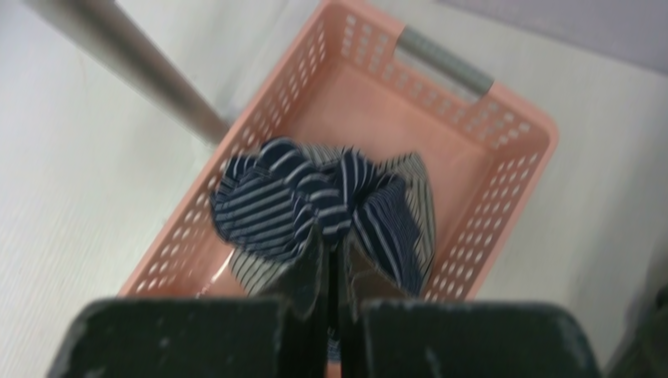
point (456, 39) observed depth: 362 millimetres
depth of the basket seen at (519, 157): 299 millimetres
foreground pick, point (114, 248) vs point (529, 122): point (529, 122)
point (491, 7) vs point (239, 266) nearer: point (239, 266)
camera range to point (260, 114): 274 millimetres
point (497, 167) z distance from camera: 329 millimetres
